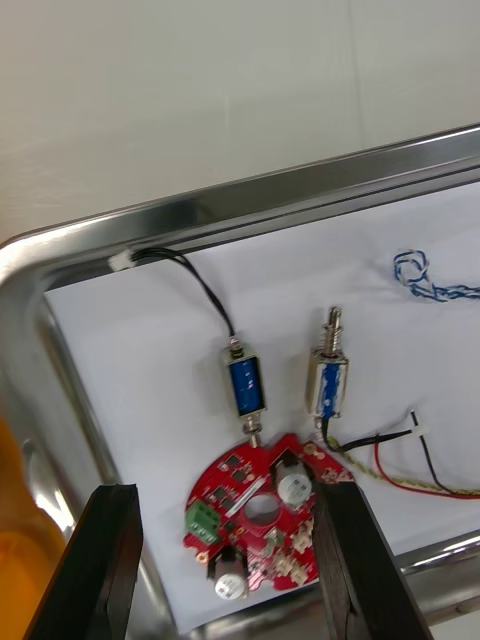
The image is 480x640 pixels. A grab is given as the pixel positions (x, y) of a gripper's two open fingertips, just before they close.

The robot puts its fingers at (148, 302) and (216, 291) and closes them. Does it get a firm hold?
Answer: No

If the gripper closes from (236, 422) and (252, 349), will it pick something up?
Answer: No

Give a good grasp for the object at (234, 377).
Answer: [[204, 396], [283, 377]]

